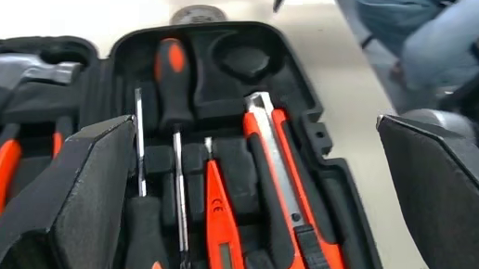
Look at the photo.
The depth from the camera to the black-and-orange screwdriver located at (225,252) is 18.8cm.
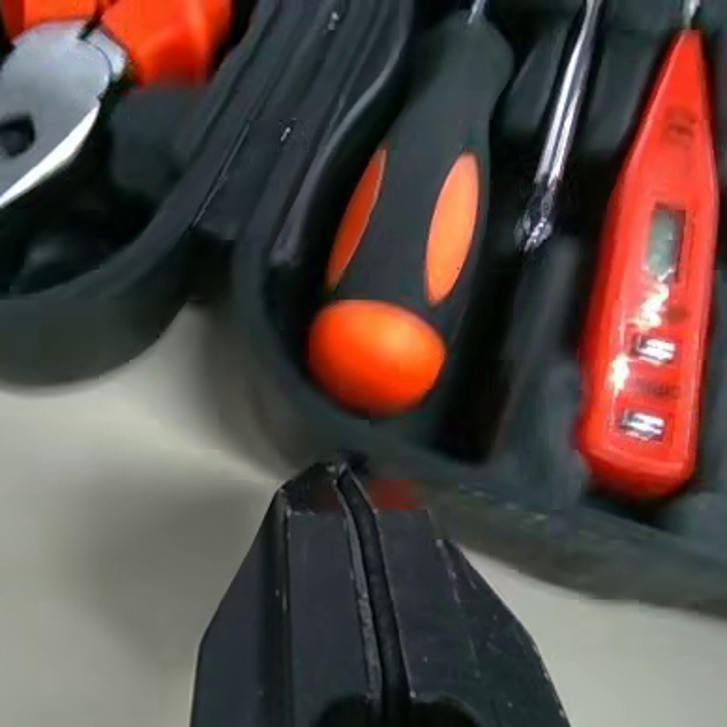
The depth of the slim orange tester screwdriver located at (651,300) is 11.7cm.
